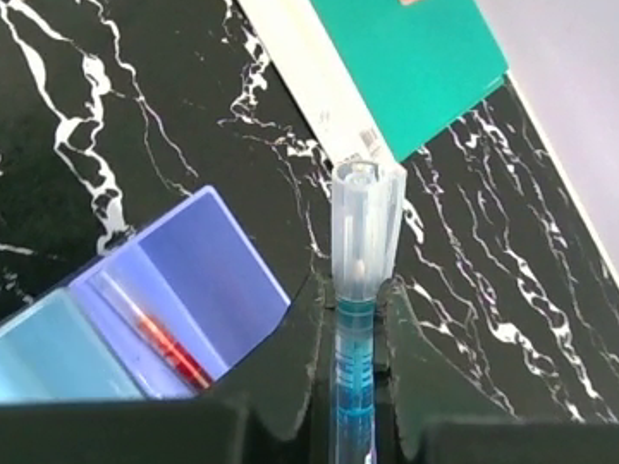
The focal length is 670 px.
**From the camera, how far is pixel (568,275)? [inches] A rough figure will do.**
Roughly 22 in from the viewpoint.

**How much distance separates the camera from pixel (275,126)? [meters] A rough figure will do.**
Somewhere near 0.40 m.

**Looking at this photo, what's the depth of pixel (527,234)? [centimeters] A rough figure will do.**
Roughly 54 cm.

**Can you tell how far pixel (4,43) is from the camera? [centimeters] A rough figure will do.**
31 cm, roughly.

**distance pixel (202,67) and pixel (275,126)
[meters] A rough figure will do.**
I get 0.05 m.

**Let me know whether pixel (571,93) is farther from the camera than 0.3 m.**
yep

